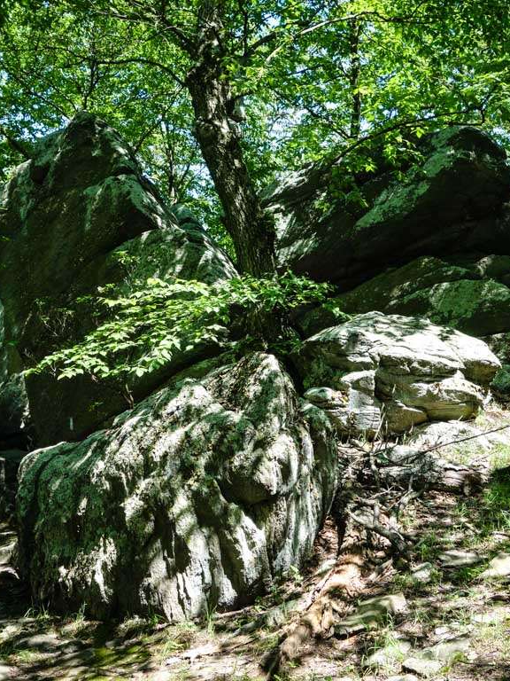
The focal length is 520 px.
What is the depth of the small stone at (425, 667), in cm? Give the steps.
Edge pixels: (402, 664), (441, 670)
True span: about 24.3 cm
Span in the image = sqrt((441 - 402)^2 + (670 - 664)^2) = 39 px
Distance from the camera = focal length * true span / span in the image = 520 * 24.3 / 39 = 324.0 cm
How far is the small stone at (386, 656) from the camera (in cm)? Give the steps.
Edge pixels: (362, 667), (410, 644)
True span: about 35.4 cm
Span in the image = sqrt((410 - 362)^2 + (667 - 644)^2) = 53 px
Distance from the camera = focal length * true span / span in the image = 520 * 35.4 / 53 = 347.3 cm
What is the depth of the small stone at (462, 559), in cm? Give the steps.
Edge pixels: (439, 557), (481, 557)
True span: about 37.3 cm
Span in the image = 481 - 439 = 42 px
Distance from the camera = focal length * true span / span in the image = 520 * 37.3 / 42 = 461.8 cm
